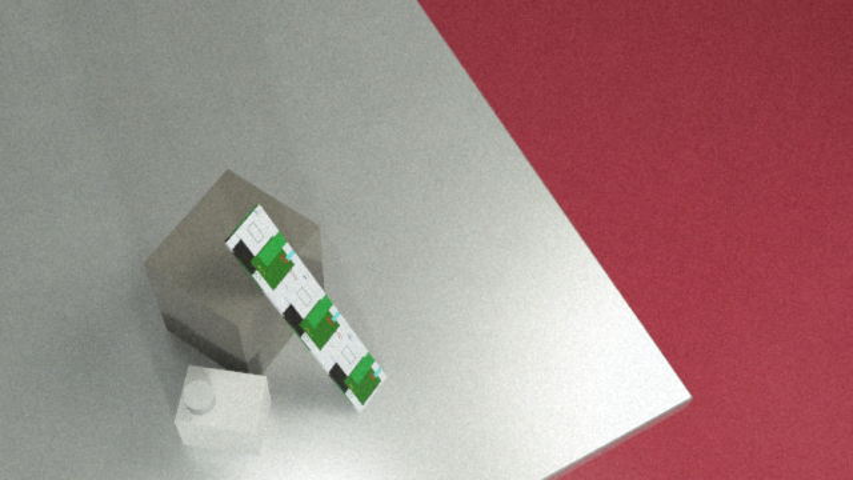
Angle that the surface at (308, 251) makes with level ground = 89 deg
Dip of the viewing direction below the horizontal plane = 62 deg
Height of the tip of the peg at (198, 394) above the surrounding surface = 0.015 m
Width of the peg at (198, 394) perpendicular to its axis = 0.027 m
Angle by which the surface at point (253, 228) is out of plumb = 34 deg
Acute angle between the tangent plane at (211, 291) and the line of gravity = 90 deg
